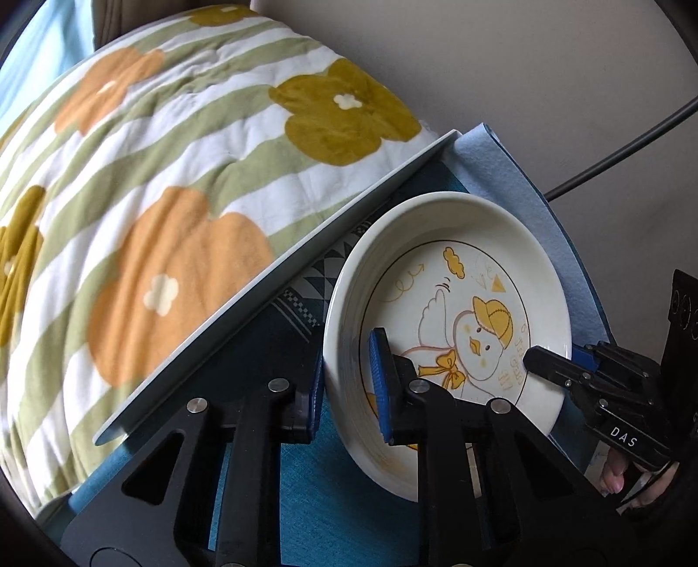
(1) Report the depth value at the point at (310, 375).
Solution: 8.4 centimeters
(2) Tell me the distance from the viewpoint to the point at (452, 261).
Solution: 16.7 centimeters
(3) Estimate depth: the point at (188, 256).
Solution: 31.1 centimeters
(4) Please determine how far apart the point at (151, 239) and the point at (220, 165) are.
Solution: 15.8 centimeters
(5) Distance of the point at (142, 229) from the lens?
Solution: 30.4 centimeters
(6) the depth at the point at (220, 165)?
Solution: 36.7 centimeters
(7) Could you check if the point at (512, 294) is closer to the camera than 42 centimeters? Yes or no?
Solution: Yes
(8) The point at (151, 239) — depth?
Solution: 30.3 centimeters
